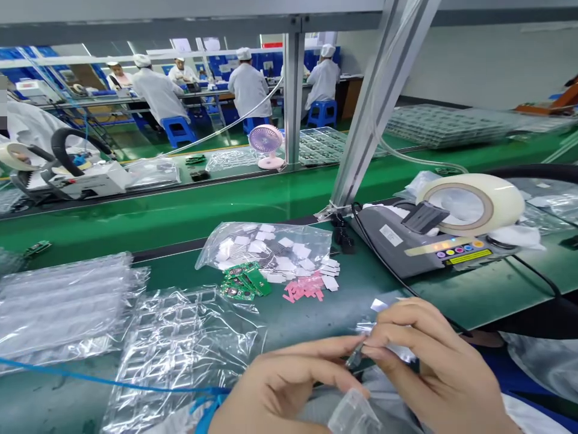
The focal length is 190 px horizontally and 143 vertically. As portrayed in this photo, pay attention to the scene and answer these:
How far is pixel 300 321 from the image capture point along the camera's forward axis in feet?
1.101

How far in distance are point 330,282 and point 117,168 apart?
870mm

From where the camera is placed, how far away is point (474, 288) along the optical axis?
1.313ft

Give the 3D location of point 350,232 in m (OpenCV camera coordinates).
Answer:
(0.157, 0.054, 0.498)

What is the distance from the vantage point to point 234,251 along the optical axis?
1.388 feet

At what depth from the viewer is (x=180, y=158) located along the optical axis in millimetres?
859

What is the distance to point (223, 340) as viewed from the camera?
1.029ft

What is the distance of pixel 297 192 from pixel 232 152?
41.9 centimetres

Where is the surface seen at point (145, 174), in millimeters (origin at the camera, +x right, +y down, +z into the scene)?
(-602, -237, 765)

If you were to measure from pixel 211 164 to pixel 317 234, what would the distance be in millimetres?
655

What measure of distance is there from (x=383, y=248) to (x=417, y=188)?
0.581ft

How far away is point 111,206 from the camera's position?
726 millimetres

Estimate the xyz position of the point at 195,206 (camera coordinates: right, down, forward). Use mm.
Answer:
(-402, -57, 799)

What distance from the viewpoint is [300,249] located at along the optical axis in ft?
1.476

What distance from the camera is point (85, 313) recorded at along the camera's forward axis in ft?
0.994

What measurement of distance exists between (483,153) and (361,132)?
1.172 meters

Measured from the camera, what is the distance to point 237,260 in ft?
1.373
